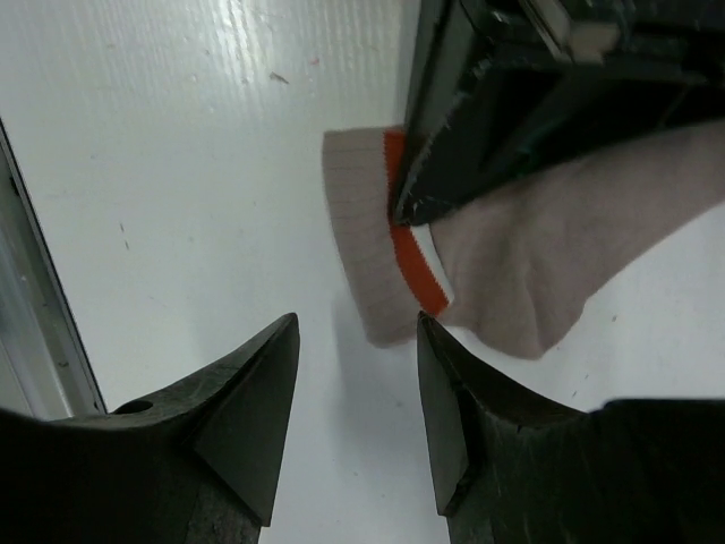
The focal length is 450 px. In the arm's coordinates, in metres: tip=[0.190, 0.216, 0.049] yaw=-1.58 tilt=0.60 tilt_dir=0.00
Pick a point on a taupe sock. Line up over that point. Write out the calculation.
Taupe sock: pixel (532, 248)
Going straight down, the gripper lands at: (361, 286)
Error right in the image ~ 0.072 m
Error up in the image ~ 0.016 m
Image right, in the arm's axes = (cos(yaw), sin(yaw)) = (cos(-1.58), sin(-1.58)) = (-0.009, -1.000)
Image up, in the arm's axes = (-sin(yaw), cos(yaw)) = (1.000, -0.009)
Move = error right * image right + error up * image up = 0.072 * (-0.009, -1.000) + 0.016 * (1.000, -0.009) = (0.015, -0.072) m
New position = tip + move = (0.190, 0.216) + (0.015, -0.072) = (0.205, 0.144) m
Distance to move = sqrt(0.015**2 + (-0.072)**2) = 0.074 m
Lined up before moving (within 0.02 m)? 0.074 >= 0.02, so no
